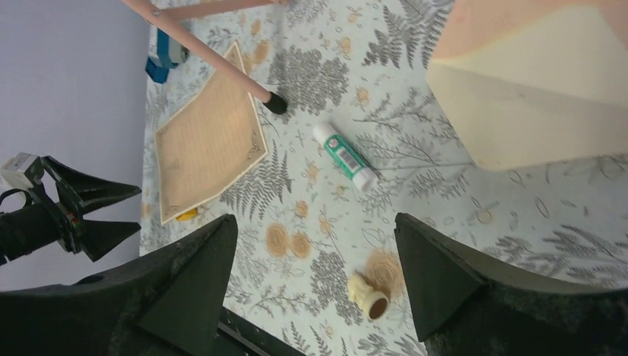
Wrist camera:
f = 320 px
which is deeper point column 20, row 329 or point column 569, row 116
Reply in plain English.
Point column 569, row 116 is farther.
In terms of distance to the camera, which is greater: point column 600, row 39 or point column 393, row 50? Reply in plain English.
Point column 393, row 50 is further.
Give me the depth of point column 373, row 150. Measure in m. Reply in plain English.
It's 0.289 metres away.
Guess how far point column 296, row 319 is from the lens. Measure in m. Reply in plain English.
Roughly 0.351 metres from the viewpoint.
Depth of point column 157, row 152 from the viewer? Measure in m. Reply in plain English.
Roughly 0.569 metres from the viewpoint.
